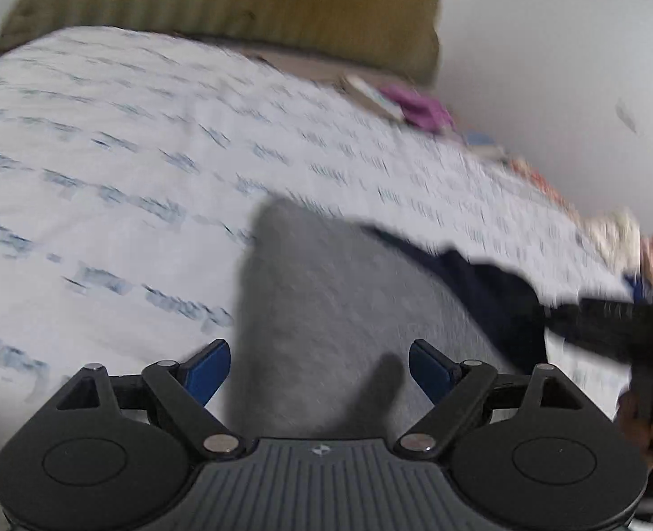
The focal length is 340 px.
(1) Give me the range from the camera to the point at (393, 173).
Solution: ~0.39 m
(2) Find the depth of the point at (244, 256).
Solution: ~0.20 m
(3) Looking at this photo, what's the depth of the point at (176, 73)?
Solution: ~0.35 m
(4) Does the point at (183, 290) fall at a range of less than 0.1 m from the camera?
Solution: Nope
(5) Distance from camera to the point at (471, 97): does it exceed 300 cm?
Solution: Nope
